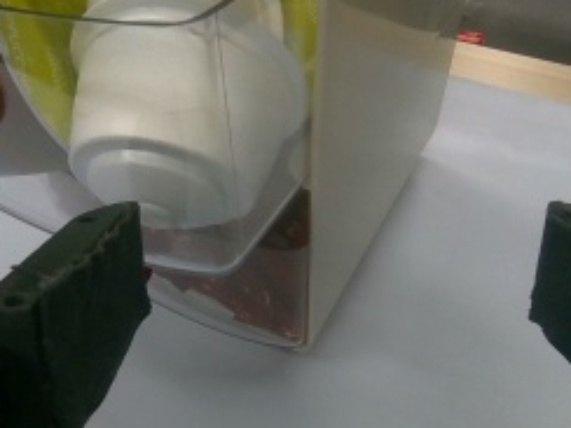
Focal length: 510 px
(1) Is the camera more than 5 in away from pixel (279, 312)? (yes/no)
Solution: Yes
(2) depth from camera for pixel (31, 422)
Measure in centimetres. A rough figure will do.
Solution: 7 cm
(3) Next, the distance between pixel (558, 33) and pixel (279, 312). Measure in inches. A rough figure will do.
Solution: 76 in
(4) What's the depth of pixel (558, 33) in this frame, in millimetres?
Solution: 1726 mm
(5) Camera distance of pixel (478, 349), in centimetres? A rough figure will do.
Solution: 21 cm
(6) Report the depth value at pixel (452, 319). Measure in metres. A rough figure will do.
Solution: 0.22 m
